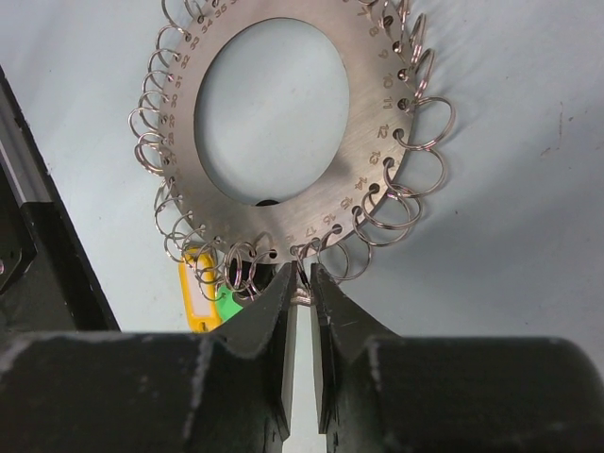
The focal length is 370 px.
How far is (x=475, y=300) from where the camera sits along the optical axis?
0.452 ft

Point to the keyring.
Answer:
(368, 104)

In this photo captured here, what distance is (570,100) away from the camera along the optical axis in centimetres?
12.1

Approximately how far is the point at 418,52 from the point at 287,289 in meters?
0.105

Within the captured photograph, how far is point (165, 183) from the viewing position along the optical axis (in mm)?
211

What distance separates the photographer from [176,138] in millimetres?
204

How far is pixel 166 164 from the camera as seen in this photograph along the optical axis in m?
0.207

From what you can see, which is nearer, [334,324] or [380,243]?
[334,324]

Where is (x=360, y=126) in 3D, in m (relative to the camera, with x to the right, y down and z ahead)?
(0.023, -0.043, 0.156)

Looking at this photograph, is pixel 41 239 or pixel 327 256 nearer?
pixel 327 256

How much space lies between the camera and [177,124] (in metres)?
0.204

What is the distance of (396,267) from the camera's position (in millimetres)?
152

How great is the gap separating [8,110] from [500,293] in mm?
387

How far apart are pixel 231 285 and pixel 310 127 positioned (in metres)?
0.087

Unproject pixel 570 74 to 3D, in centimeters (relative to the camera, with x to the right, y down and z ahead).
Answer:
(8.7, -5.1, 12.1)

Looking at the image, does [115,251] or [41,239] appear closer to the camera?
[115,251]

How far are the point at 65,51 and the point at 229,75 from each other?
0.156m

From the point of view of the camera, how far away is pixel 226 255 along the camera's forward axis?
7.41 inches
